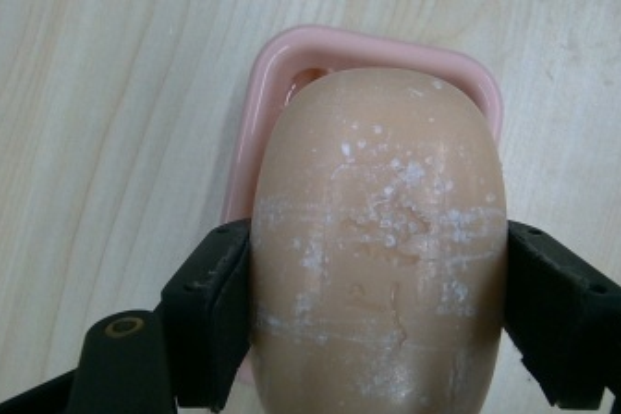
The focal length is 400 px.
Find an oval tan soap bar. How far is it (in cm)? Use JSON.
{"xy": [379, 226], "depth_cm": 7.3}
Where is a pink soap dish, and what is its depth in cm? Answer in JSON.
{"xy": [313, 50], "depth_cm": 13.9}
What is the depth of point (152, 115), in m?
0.163
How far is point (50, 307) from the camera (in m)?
0.164
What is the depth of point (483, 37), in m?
0.161
